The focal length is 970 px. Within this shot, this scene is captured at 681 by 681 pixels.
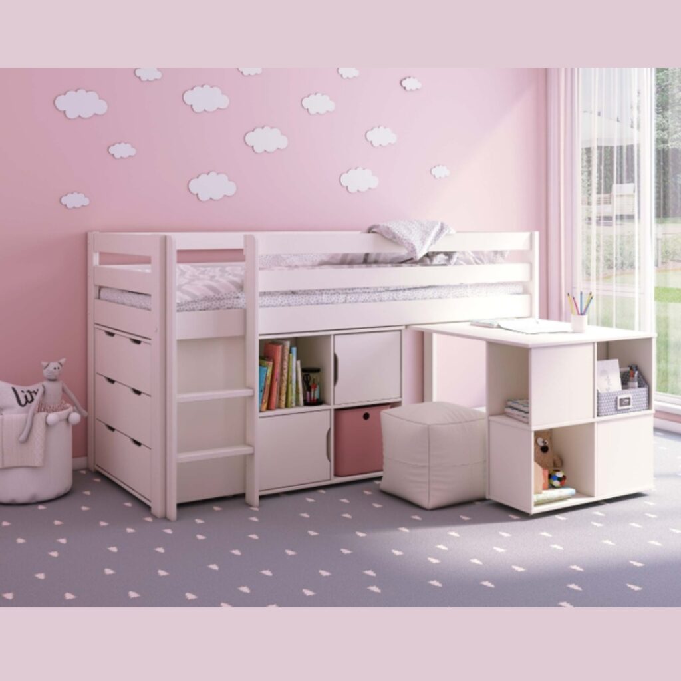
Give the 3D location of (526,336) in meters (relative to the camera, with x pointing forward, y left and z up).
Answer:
(3.47, -0.67, 0.01)

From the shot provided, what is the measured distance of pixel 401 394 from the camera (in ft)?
13.2

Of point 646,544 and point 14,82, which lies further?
point 14,82

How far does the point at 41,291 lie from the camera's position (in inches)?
154

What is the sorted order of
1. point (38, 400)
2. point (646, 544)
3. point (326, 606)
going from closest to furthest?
1. point (326, 606)
2. point (646, 544)
3. point (38, 400)

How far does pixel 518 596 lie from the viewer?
264 centimetres

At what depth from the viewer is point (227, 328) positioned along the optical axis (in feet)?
11.5

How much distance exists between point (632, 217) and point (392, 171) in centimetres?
120

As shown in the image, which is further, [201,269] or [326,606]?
[201,269]

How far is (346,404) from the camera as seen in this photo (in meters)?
3.86

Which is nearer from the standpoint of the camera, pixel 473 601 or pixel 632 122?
pixel 473 601

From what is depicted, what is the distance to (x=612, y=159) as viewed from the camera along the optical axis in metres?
4.82

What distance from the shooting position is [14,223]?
12.6 ft

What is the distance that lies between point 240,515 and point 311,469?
0.44 meters

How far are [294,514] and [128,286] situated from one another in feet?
3.41

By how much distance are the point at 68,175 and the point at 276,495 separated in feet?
5.05

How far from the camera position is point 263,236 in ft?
11.6

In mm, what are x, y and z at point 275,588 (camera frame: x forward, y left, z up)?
(2689, 180, -691)

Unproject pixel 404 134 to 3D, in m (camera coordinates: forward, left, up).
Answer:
(4.74, -0.31, 1.01)

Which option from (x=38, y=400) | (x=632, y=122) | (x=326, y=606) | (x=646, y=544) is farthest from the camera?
(x=632, y=122)

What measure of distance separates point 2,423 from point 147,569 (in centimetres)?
100

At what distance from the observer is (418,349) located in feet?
15.3

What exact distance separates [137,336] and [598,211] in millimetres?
2554
